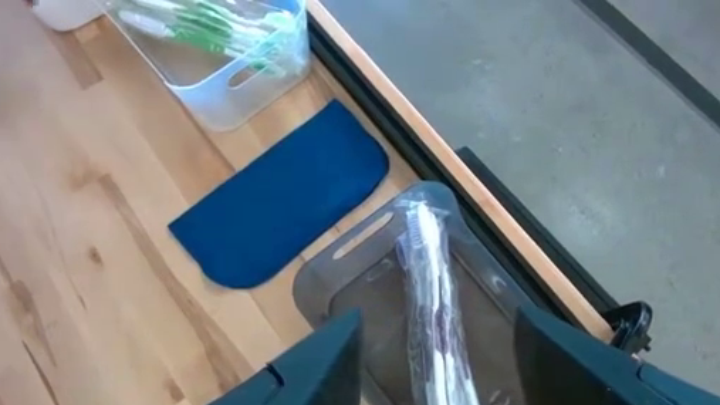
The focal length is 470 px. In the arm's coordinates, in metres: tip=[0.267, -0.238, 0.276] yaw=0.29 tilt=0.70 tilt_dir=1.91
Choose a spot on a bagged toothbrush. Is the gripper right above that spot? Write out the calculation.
Bagged toothbrush: at (446, 404)
Going straight down, the gripper lands at: (431, 385)
Error right in the image ≈ 0.011 m
Error up in the image ≈ -0.013 m
Image right, in the arm's axes = (cos(yaw), sin(yaw)) = (cos(0.29), sin(0.29)) = (0.958, 0.286)
Image up, in the arm's axes = (-sin(yaw), cos(yaw)) = (-0.286, 0.958)
Move = error right × image right + error up × image up = 0.011 × (0.958, 0.286) + (-0.013) × (-0.286, 0.958) = (0.014, -0.009) m
Goal = tip + move = (0.267, -0.238) + (0.014, -0.009) = (0.281, -0.247) m
Distance to move = √(0.014² + (-0.009)²) = 0.017 m
Lined up (within 0.02 m)? 0.017 < 0.02, so yes
